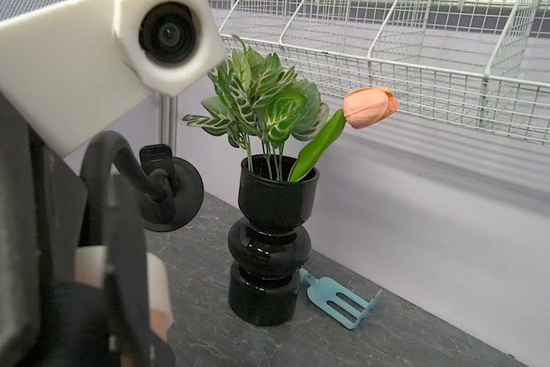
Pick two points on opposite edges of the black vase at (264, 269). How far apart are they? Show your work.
Physical size ≈ 17.8 cm
Opposite edges: (257, 324), (278, 181)
Size in the image = √((278 − 257)² + (324 − 181)²) = 145 px
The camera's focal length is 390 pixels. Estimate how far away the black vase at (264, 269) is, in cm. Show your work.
Distance from the camera = focal length × physical size ÷ size in the image = 390 × 17.8 ÷ 145 = 47.9 cm
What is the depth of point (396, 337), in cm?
49.1
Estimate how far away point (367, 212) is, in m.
0.610
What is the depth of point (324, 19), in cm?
59.8
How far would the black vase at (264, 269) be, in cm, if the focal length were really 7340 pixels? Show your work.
Distance from the camera = focal length × physical size ÷ size in the image = 7340 × 17.8 ÷ 145 = 901.0 cm
